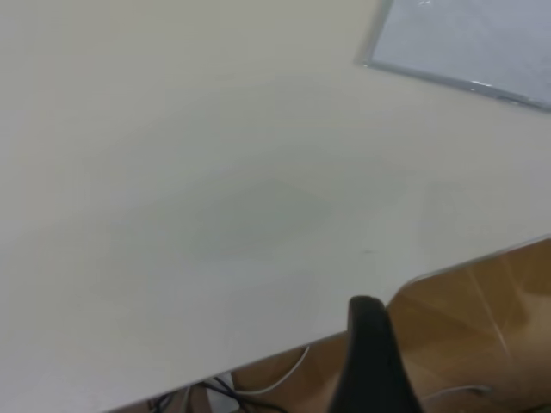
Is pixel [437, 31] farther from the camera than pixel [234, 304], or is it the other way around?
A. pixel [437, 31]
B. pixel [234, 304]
A
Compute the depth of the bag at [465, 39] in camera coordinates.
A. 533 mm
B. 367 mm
A
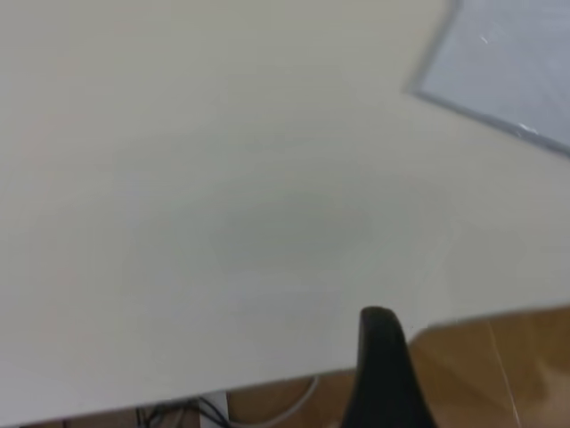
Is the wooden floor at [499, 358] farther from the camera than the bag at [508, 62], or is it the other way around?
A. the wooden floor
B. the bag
A
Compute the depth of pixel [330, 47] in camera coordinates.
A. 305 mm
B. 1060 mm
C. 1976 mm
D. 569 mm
D
